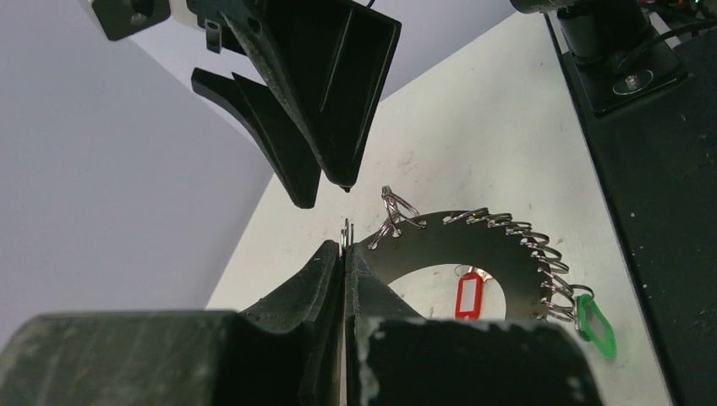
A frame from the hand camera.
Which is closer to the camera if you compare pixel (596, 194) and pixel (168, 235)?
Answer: pixel (596, 194)
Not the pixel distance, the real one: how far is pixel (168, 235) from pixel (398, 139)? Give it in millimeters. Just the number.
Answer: 515
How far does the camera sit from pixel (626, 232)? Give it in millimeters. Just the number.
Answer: 260
